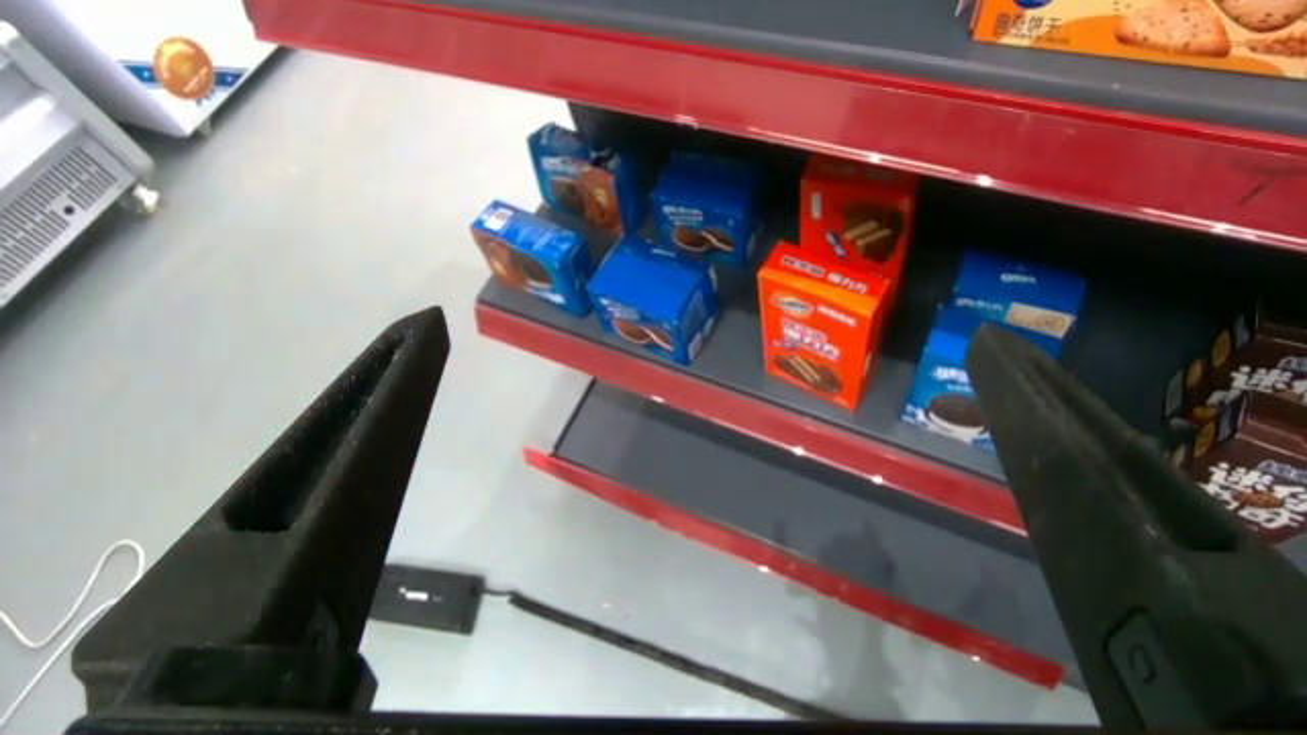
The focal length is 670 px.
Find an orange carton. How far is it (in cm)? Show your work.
Position in the image: (824, 297)
Edges: (761, 305), (876, 347)
Apparent size = sqrt((876 - 761)**2 + (347 - 305)**2) = 122 px
Physical size ~ 10.6 cm
Distance = focal length * physical size / apparent size = 670 * 10.6 / 122 = 58.2 cm
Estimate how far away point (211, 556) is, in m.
0.078
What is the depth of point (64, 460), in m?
1.541
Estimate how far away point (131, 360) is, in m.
1.646
